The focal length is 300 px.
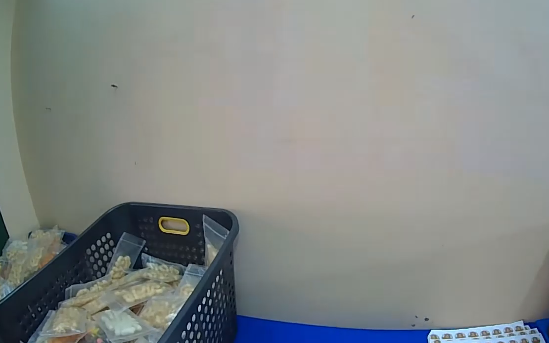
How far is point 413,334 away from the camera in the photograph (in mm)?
652

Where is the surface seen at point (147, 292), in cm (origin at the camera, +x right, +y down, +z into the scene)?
(-30.0, 25.7, 60.8)

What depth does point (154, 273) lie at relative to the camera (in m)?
0.705

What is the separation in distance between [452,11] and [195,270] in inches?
30.43

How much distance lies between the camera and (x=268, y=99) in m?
0.625

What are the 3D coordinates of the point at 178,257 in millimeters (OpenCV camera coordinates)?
(-264, 219, 764)

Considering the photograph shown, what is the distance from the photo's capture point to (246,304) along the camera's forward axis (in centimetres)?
78.5

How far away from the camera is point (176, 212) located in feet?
2.432

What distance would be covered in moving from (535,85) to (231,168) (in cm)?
77.6

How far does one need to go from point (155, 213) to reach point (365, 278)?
56.1 centimetres

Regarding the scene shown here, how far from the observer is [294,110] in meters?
0.623

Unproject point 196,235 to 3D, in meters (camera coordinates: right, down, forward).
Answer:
(-0.201, 0.156, 0.742)

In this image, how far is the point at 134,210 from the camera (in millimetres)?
768

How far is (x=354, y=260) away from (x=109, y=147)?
0.729 m

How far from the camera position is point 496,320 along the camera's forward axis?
0.603 meters

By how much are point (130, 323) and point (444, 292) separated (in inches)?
28.68

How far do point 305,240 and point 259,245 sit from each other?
0.115 metres

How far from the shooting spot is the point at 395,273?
0.656m
